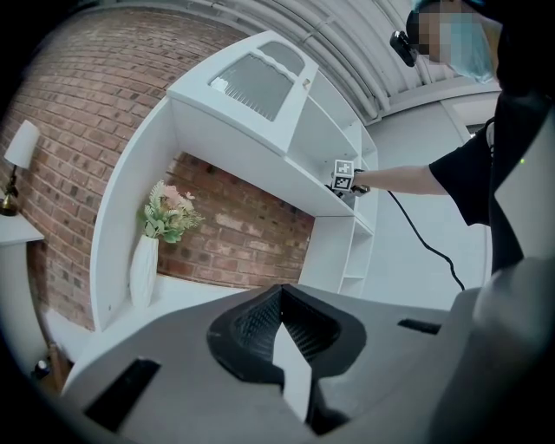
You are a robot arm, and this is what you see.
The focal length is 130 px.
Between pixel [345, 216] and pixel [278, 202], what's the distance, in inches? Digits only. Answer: 13.1
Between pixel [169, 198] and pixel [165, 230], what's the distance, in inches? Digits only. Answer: 3.3
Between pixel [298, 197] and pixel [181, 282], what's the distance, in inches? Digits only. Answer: 21.2
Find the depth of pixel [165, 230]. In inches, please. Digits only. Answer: 10.8
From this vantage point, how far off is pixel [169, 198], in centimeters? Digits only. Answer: 27.4
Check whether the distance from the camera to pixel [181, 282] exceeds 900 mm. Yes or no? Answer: No
